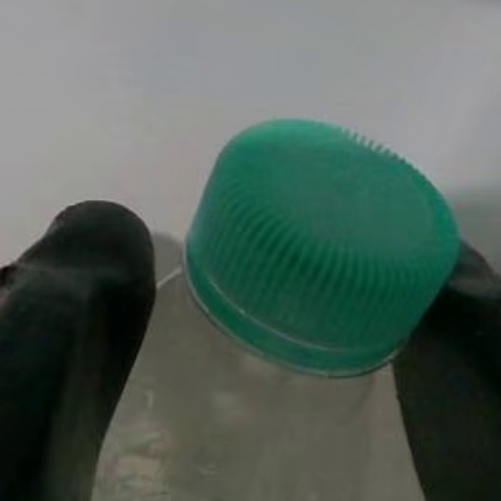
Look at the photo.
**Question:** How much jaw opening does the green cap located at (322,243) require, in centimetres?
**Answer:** 3.0 centimeters

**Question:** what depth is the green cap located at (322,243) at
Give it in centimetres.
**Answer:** 7.4 centimeters

